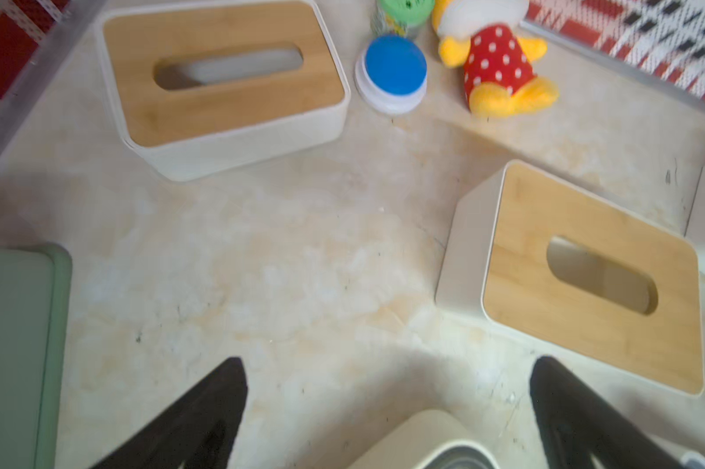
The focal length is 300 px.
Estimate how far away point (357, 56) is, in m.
0.360
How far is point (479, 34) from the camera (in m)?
0.343
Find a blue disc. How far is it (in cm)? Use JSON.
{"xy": [396, 63], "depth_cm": 33.3}
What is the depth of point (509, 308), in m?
0.220
